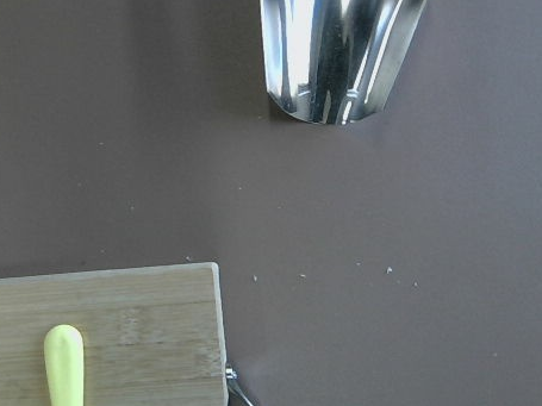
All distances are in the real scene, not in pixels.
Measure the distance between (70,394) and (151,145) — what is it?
0.498ft

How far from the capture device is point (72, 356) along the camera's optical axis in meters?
0.32

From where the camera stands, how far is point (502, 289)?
33.5cm

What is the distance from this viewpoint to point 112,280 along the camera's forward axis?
324 mm

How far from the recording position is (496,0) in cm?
32.3

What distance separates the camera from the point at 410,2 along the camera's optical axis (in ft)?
0.97

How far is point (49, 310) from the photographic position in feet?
1.07

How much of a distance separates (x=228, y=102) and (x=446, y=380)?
21.1 cm

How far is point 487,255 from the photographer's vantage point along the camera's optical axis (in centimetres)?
33.4

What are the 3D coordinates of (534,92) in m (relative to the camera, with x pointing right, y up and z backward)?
(0.155, 0.065, -0.326)

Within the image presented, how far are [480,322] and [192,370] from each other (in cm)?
17.3

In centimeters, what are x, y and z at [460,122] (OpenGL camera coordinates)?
(11.2, 4.8, -32.8)

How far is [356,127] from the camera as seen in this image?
0.33 m

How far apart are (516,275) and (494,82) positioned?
115mm

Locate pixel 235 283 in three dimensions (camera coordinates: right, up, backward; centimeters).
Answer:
(-2.2, -4.9, -33.8)

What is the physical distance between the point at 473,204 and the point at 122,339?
222 mm

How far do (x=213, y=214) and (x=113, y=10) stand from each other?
0.458 ft

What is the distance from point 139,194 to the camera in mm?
335
